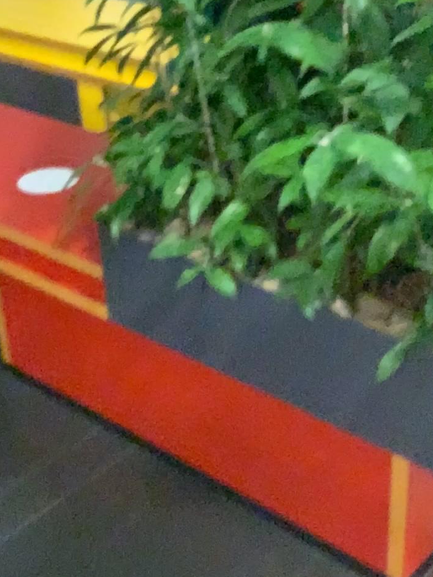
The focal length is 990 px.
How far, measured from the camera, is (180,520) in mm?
1929

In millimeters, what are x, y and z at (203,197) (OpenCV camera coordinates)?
(-21, -149, 1631)

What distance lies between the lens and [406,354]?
1.45 metres

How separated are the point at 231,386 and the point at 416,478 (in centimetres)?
36

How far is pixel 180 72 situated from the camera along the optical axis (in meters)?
1.63

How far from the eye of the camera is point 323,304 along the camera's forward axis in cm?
153

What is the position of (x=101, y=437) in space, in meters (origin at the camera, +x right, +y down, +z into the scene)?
(-0.25, 0.33, 2.16)

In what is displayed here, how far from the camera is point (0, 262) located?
84.9 inches

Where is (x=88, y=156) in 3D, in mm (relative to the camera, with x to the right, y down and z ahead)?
(-301, -310, 2319)

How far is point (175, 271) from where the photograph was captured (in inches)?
69.0

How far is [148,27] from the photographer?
5.71 ft

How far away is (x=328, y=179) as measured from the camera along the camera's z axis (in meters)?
1.19

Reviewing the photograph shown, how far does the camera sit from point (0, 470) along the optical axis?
2.09 metres
